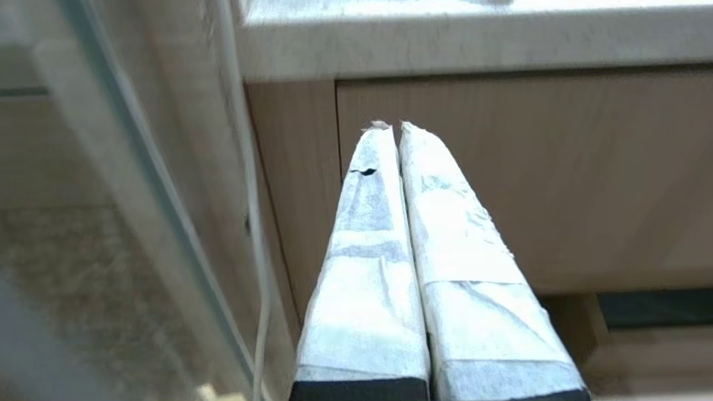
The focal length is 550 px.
The camera sees pixel (657,197) at a depth of 0.480 metres.
The camera sees pixel (512,114) at a depth of 0.390 metres.
The camera sees pixel (467,20) at a depth of 0.296 metres.
The camera sees pixel (581,74) at a depth of 0.368 metres.
The camera sees pixel (601,192) at a depth of 0.470 metres.
The camera sees pixel (247,318) at a depth of 0.496 metres.
Measured from the camera, pixel (229,160) is 0.341 metres away.
The vector from pixel (512,114) to pixel (467,20) has a length of 0.113 metres.
